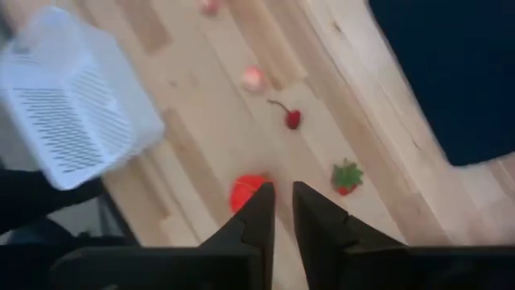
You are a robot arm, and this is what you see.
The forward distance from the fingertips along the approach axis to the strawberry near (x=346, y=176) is 20.0cm.
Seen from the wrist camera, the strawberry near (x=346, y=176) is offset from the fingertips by 10.1cm to the right.
